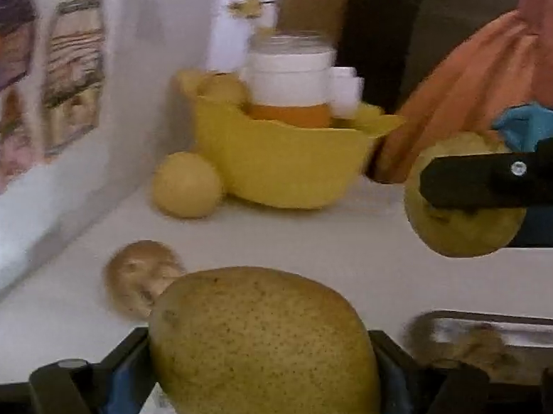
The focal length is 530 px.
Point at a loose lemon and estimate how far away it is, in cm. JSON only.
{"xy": [185, 182], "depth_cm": 43.8}
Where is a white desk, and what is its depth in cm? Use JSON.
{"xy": [325, 260], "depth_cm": 43.8}
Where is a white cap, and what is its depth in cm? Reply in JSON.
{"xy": [344, 89], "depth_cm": 53.0}
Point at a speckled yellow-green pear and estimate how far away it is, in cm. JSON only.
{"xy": [265, 371], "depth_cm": 11.2}
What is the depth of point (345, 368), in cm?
11.8
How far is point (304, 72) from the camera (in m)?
0.461
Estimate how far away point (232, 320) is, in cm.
12.1
